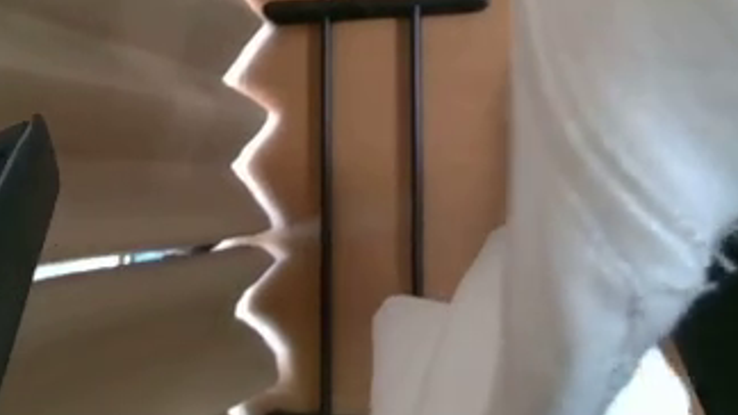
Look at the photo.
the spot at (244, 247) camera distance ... 1.27 m
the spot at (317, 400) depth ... 1.34 m
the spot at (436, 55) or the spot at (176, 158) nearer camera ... The spot at (176, 158)
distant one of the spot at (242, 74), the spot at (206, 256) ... The spot at (242, 74)
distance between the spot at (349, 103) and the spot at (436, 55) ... 0.17 m
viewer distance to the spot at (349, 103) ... 1.33 m
